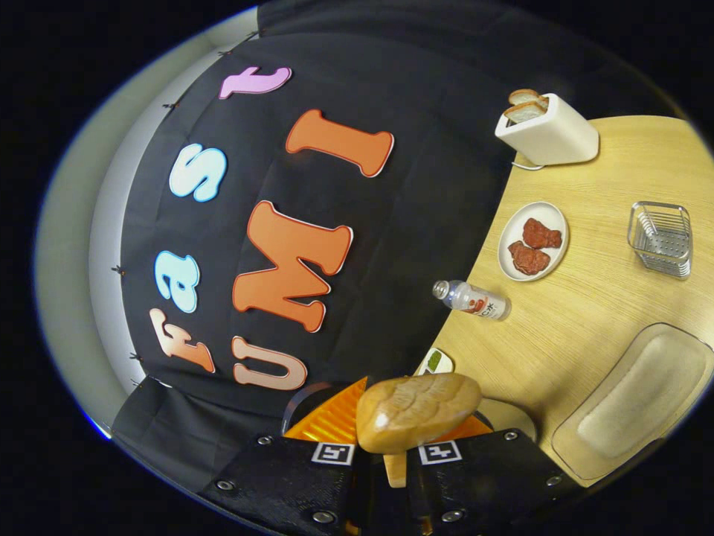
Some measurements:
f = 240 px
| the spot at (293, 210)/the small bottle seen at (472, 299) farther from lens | The spot at (293, 210). |
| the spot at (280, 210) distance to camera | 60 cm. |
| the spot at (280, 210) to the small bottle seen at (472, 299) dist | 53 cm. |
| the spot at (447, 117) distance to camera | 53 cm. |
